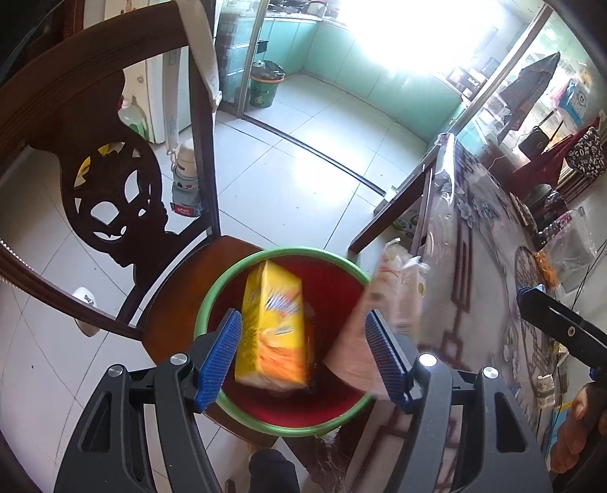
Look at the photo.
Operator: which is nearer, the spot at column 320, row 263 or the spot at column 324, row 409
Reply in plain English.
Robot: The spot at column 324, row 409.
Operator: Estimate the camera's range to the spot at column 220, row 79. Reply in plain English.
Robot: It's roughly 121.2 cm from the lens.
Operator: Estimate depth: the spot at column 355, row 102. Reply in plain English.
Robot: 206.3 cm from the camera.
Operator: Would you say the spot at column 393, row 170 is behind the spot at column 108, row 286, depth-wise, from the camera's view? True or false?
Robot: true
